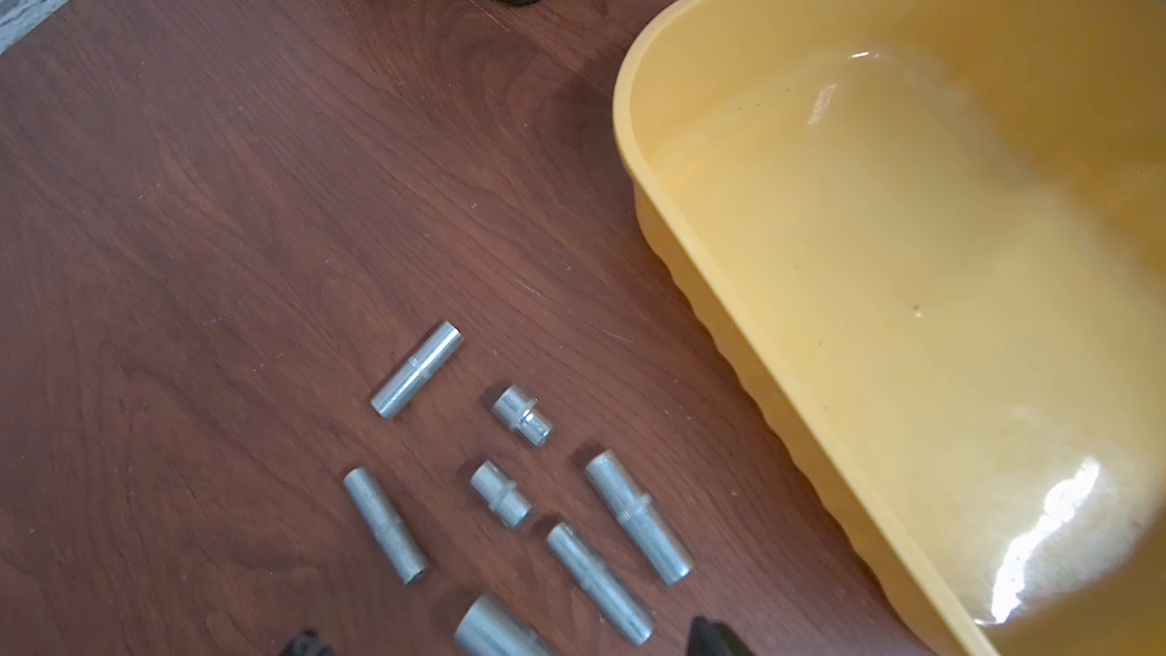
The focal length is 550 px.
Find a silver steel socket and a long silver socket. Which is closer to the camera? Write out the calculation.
Silver steel socket: at (389, 529), depth: about 21.7 cm
Long silver socket: at (492, 635), depth: about 19.2 cm
Depths: 19.2 < 21.7
Closer to the camera: long silver socket
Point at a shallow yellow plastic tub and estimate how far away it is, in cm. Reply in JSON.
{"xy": [1009, 312], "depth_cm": 21.0}
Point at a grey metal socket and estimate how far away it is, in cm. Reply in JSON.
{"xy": [619, 605], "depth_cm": 19.5}
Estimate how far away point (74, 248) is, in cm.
30.3
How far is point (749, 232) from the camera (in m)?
0.237
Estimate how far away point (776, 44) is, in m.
0.243
